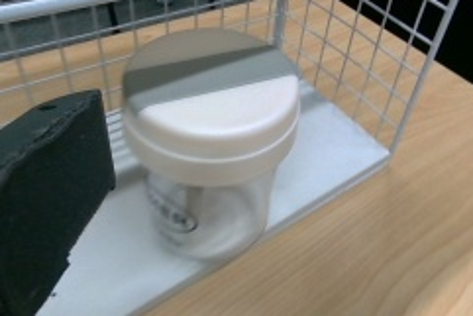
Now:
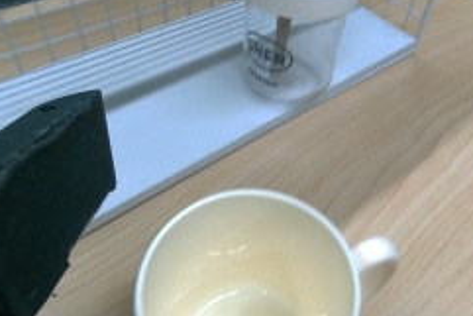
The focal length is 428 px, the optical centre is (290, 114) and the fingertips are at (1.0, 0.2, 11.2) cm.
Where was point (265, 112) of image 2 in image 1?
[173, 272]
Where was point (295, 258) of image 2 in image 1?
out of view
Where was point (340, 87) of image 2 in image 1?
[284, 224]
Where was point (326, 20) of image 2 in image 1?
[242, 180]
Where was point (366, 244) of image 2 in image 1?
out of view
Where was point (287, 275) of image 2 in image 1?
out of view
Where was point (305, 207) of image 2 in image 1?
out of view
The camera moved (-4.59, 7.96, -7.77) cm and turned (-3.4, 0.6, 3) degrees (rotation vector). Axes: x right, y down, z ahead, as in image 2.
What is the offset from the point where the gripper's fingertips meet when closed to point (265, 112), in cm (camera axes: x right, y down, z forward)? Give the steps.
Match in image 1: (173, 272)
Lens distortion: small
Without the rotation = (173, 272) rotated by (3.4, -0.6, -3) degrees = (178, 250)
Shift in y = 250 − 112 = 138 px
Pixels from centre = 250 − 114 = 136 px
Depth = (focal length × move down − pixels from centre × move ahead) / shift = (428 × 7.96 − 136 × (-7.77)) / 138 = (3406.88 − (-1056.72)) / 138 = 4463.6 / 138 = 32.3 cm
Right of the camera = (x − centre x) × depth / focal length = (265 − 290) × 32.3 / 428 = -1.9 cm
Down from the camera = (y − centre y) × depth / focal length = (112 − 114) × 32.3 / 428 = -0.2 cm
Offset = (right, down, depth) − fingertips = (-1.9, -0.2, 32.3) − (1.0, 0.2, 11.2) = (-2.9, -0.4, 21.1) cm
Between the fingers? no
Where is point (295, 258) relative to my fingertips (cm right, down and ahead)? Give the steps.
Match in image 1: out of view, so can't triangulate
Estimated depth ≈ 20.6 cm
Right of the camera = (x − centre x) × depth / focal length = (295 − 290) × 20.6 / 428 = 0.2 cm
Down from the camera = (y − centre y) × depth / focal length = (258 − 114) × 20.6 / 428 = 6.9 cm
Offset = (right, down, depth) − fingertips = (0.2, 6.9, 20.6) − (1.0, 0.2, 11.2) = (-0.8, 6.7, 9.4) cm
Between the fingers? no
